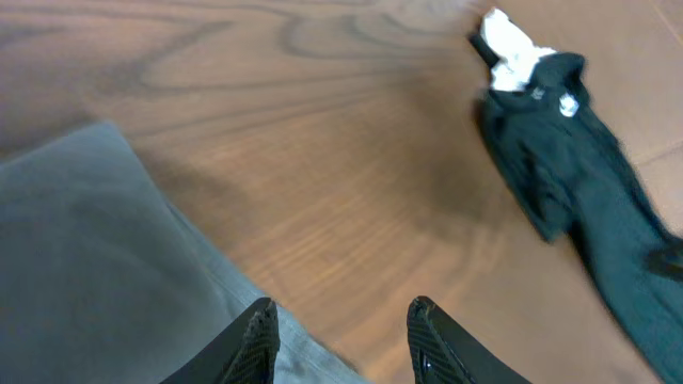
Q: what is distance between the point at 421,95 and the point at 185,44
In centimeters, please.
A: roughly 23.9 centimeters
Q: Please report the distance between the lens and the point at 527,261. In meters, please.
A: The depth is 0.358 meters.
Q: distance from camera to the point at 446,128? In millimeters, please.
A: 378 millimeters or so.
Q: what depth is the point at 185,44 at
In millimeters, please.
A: Maybe 238 millimeters.
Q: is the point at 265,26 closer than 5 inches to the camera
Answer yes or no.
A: no
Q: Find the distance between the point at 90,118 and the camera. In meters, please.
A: 0.186 meters, roughly.
